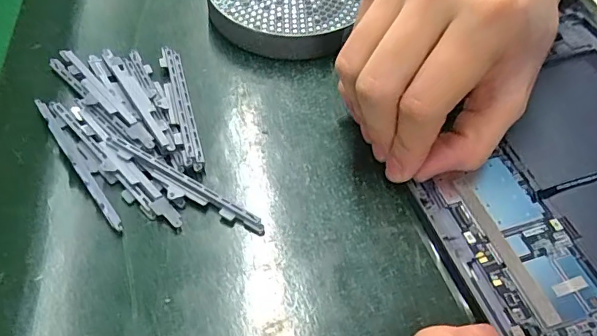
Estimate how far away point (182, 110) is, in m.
0.26
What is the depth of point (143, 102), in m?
0.26
